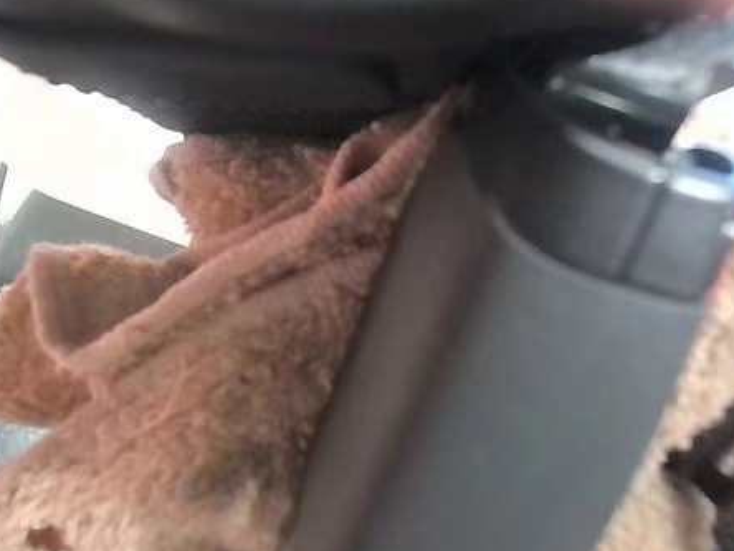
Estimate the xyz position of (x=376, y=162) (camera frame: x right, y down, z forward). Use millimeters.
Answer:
(1, -16, 70)

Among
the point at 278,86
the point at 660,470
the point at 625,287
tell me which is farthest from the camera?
the point at 660,470

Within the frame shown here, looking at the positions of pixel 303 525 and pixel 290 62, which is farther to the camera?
pixel 303 525

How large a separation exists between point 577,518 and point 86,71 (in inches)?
3.32

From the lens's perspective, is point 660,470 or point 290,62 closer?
point 290,62

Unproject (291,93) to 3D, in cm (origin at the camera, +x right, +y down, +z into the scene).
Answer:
(-1.0, -2.5, 6.7)

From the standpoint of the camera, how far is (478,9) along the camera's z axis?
50mm

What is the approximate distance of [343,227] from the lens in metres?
0.07

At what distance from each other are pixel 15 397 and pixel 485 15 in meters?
0.10

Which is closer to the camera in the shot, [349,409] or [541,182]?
[541,182]

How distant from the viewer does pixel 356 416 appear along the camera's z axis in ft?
0.24

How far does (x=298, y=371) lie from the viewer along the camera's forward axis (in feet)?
0.26

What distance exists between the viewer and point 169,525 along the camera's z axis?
83 millimetres

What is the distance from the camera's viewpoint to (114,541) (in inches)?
3.13

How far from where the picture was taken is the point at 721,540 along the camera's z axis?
4.61 inches

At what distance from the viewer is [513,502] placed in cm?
6.3

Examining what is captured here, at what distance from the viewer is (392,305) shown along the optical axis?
0.07 metres

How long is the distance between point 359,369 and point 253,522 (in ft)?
0.11

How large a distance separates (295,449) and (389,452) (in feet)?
0.08

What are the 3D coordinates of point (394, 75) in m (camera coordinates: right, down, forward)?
(0.003, -0.024, 0.061)

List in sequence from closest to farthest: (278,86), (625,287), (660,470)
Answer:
(625,287) < (278,86) < (660,470)

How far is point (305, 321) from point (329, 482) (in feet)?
0.08
